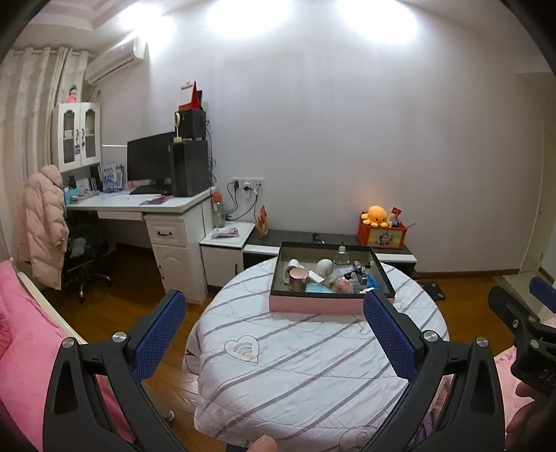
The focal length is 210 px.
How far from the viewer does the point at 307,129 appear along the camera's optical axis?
1375 millimetres

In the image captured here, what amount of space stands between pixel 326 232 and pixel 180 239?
1055mm

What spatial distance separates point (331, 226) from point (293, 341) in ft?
4.33

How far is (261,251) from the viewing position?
1.35 meters

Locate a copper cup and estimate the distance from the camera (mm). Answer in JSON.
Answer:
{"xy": [298, 278], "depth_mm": 475}

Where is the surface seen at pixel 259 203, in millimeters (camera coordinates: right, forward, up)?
(-105, 1619, 196)

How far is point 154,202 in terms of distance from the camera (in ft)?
4.07

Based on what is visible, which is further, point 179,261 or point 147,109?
point 147,109

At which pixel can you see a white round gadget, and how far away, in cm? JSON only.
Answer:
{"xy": [325, 268], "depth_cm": 50.5}

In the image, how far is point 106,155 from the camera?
5.515 ft

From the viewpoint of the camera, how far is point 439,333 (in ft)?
1.06

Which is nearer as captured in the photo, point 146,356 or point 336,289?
point 146,356

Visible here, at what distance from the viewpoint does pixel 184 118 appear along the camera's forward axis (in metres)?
1.18

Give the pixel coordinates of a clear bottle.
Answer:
[341,256]

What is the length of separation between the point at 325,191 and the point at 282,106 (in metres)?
0.69

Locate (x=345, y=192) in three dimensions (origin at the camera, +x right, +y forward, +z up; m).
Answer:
(0.534, 1.496, 0.266)

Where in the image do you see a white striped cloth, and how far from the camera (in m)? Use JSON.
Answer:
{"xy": [313, 365], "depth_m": 0.312}

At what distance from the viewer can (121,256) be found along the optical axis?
6.371ft

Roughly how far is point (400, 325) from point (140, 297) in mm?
1807

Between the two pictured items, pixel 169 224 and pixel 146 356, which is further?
pixel 169 224

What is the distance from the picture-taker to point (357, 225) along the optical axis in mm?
1564
